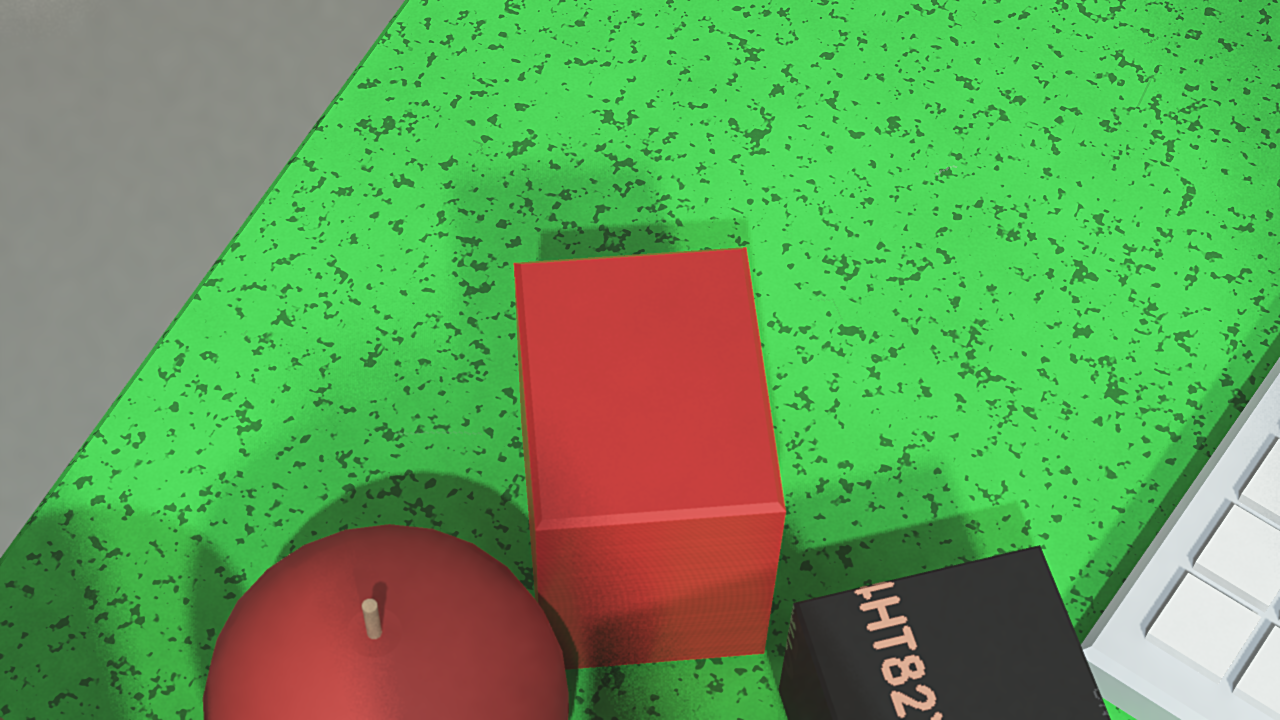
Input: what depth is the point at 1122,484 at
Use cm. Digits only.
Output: 47.3
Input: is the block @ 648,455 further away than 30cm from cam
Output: yes
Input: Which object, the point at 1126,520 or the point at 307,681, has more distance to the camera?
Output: point at 1126,520
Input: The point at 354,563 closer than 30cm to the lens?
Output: no
